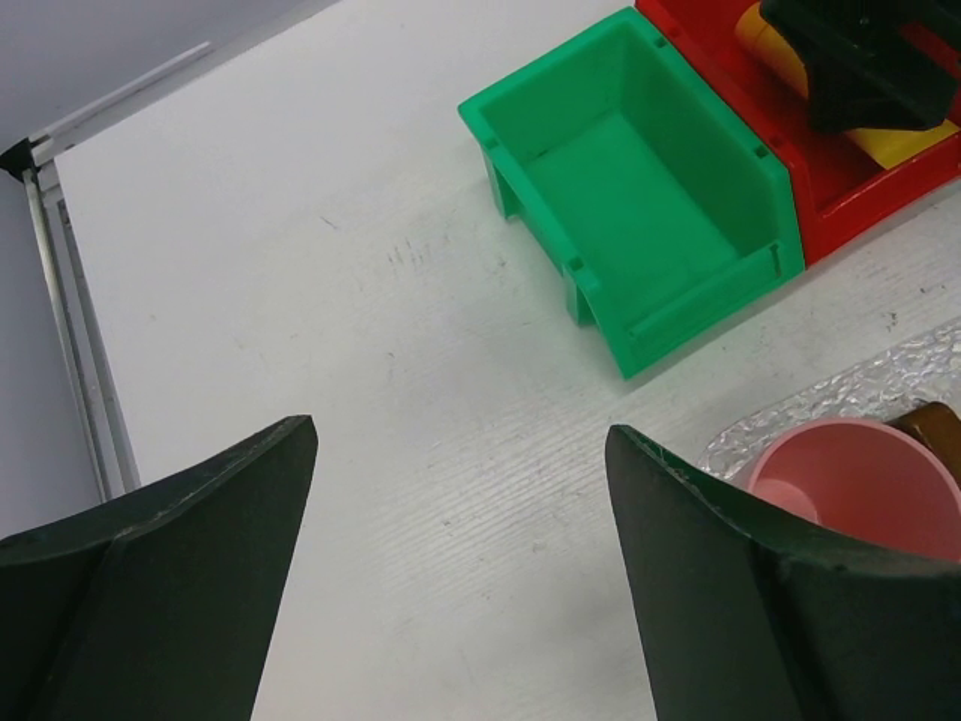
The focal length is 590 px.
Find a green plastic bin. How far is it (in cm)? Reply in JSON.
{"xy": [652, 196], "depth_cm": 38.7}
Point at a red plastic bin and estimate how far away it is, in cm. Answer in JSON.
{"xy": [826, 181], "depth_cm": 36.3}
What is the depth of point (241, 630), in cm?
10.7
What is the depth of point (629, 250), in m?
0.380
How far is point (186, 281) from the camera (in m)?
0.437
